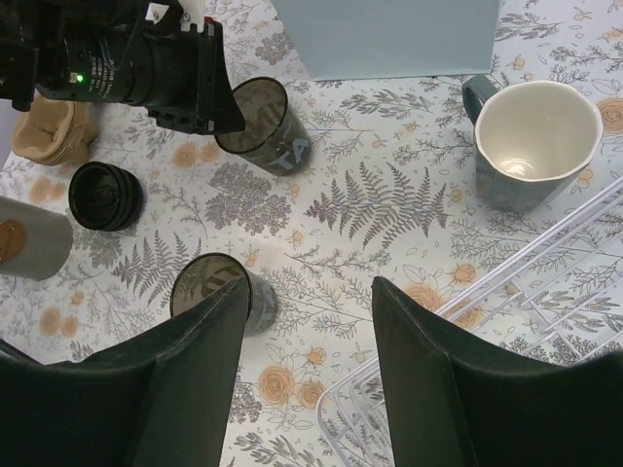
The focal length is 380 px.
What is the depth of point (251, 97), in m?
0.412
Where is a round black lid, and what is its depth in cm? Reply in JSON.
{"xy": [105, 195], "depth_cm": 51.2}
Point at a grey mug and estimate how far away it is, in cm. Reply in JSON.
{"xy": [535, 142], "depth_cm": 31.8}
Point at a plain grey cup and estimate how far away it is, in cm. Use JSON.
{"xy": [29, 238], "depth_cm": 50.3}
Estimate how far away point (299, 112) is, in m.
0.486
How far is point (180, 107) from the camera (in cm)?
33.9
